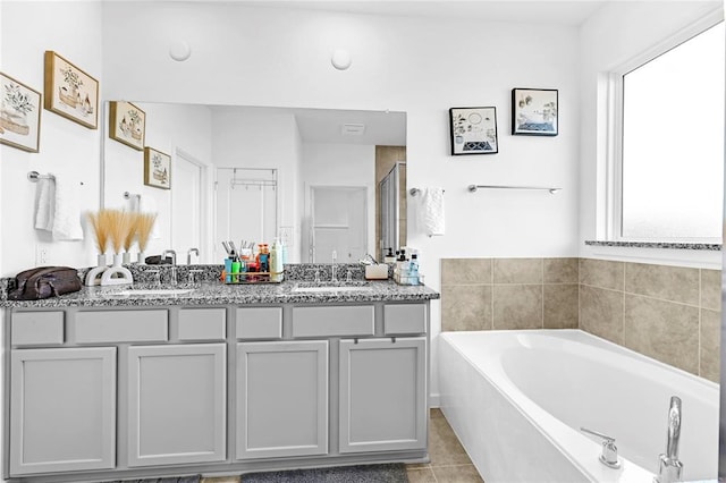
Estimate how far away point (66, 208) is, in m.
2.031
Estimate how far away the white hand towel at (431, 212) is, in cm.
260.7
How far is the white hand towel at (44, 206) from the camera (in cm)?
199.9
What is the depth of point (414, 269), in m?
2.397
